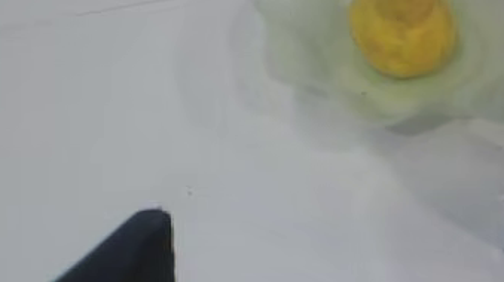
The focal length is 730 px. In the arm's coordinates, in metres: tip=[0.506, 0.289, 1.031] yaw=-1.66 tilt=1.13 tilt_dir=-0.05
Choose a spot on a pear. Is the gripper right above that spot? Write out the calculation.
Pear: pixel (402, 18)
Spot straight below the gripper: below the image
Gap right in the image ~ 0.020 m
Gap up in the image ~ 0.278 m
Image right, in the arm's axes = (cos(yaw), sin(yaw)) = (cos(-1.66), sin(-1.66)) = (-0.089, -0.996)
Image up, in the arm's axes = (-sin(yaw), cos(yaw)) = (0.996, -0.089)
Move = gap right * image right + gap up * image up = 0.020 * (-0.089, -0.996) + 0.278 * (0.996, -0.089) = (0.275, -0.045) m
Goal = tip + move = (0.506, 0.289) + (0.275, -0.045) = (0.781, 0.244) m
Length of the move = sqrt(0.275**2 + (-0.045)**2) = 0.279 m
Lined up (within 0.02 m)? 0.279 >= 0.02, so no
